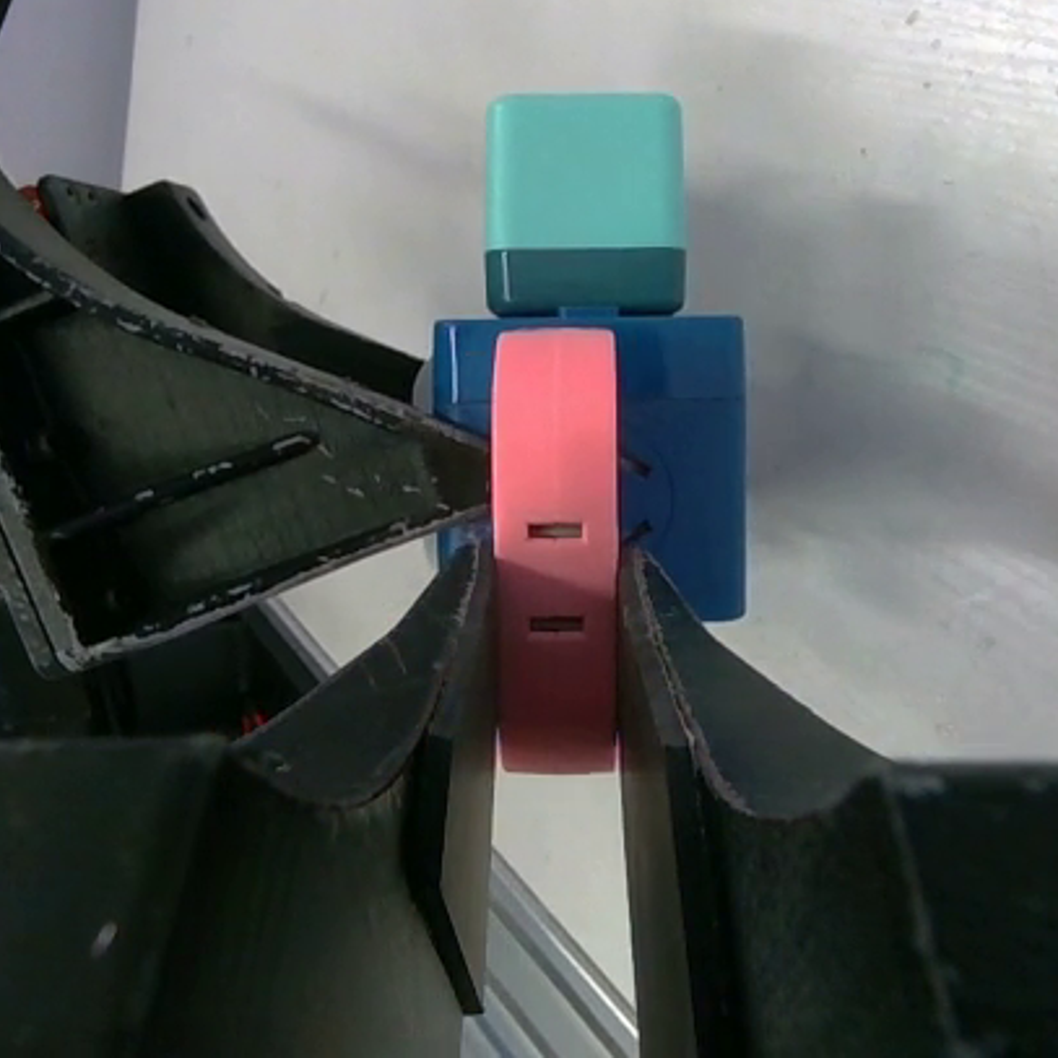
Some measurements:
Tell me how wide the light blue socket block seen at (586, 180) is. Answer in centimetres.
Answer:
4 centimeters.
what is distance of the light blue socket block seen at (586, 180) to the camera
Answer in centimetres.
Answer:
21 centimeters.
